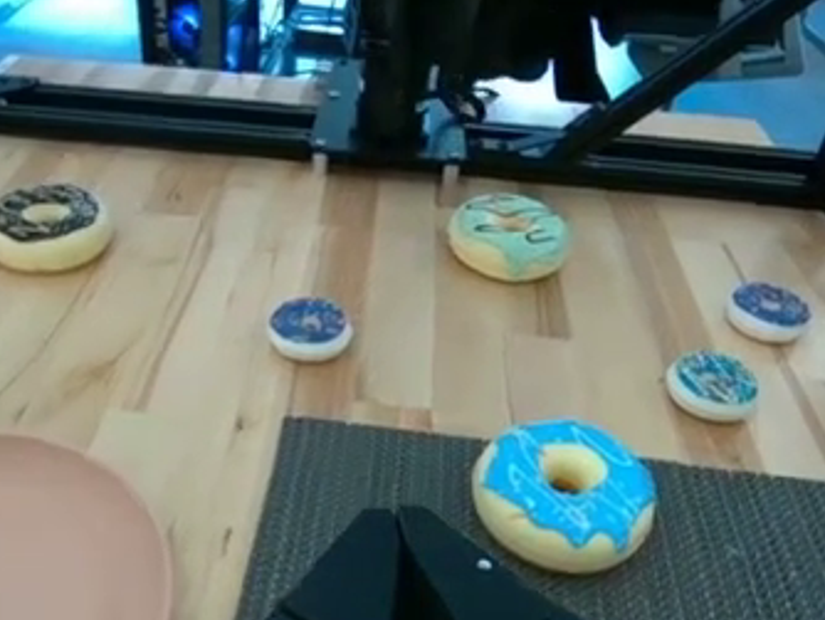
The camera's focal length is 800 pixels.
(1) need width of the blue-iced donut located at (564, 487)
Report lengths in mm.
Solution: 82 millimetres
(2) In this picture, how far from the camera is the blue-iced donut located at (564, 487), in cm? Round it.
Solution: 38 centimetres
